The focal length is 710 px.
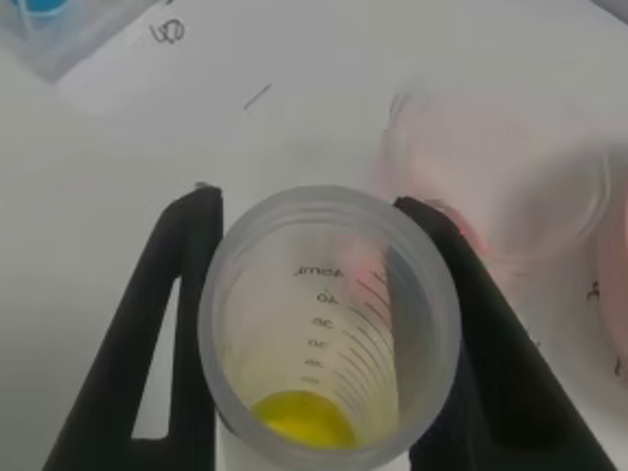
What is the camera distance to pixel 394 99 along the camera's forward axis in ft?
1.270

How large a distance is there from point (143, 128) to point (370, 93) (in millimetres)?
122

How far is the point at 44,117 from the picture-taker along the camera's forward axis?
1.157 ft

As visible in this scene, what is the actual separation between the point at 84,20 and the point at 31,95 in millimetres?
47

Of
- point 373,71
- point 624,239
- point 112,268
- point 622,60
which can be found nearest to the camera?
point 624,239

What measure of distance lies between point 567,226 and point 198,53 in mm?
211

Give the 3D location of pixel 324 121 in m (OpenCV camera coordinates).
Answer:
(0.005, -0.059, 0.375)

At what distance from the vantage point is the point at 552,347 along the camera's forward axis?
1.117 feet

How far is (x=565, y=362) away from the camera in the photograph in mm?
338

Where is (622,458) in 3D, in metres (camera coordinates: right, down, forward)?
(0.135, 0.098, 0.323)

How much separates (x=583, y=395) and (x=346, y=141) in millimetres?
165

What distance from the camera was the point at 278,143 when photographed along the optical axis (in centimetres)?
36.6

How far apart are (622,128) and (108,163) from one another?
274mm

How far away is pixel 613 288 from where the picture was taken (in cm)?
30.2

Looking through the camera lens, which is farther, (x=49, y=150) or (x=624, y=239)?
(x=49, y=150)

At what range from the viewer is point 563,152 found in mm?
388

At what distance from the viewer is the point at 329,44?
0.396m

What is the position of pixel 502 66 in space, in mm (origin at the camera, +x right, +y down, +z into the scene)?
(103, -93, 407)

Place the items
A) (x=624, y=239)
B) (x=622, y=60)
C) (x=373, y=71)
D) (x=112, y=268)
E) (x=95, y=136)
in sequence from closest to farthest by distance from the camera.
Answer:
(x=624, y=239) → (x=112, y=268) → (x=95, y=136) → (x=373, y=71) → (x=622, y=60)

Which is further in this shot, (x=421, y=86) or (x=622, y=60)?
(x=622, y=60)

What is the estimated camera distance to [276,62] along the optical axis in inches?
15.21

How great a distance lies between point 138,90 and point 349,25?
0.407 feet
